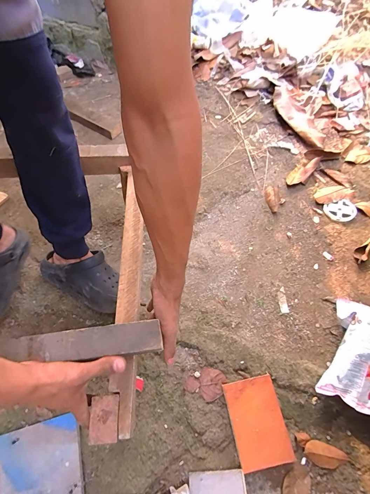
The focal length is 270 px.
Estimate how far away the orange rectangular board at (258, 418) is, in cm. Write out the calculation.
Edges: (247, 378), (270, 468)
Physical span ≈ 20.1 cm
Apparent span = √((270 − 247)² + (468 − 378)²) = 93 px
Distance = focal length × physical span / apparent span = 270 × 20.1 / 93 = 58.4 cm
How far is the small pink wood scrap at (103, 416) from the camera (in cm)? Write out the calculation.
Edges: (105, 395), (102, 444)
Physical span ≈ 7.2 cm
Apparent span = √((105 − 102)² + (444 − 395)²) = 49 px
Distance = focal length × physical span / apparent span = 270 × 7.2 / 49 = 39.7 cm
